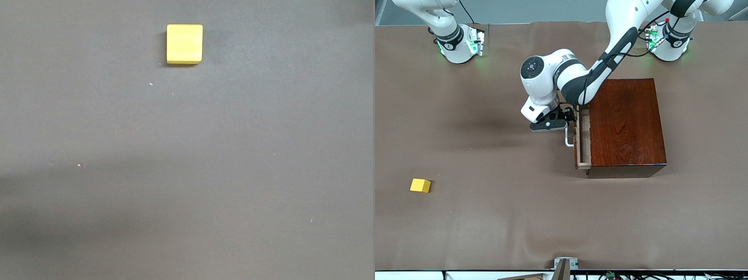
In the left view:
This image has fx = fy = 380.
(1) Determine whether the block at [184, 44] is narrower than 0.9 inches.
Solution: no
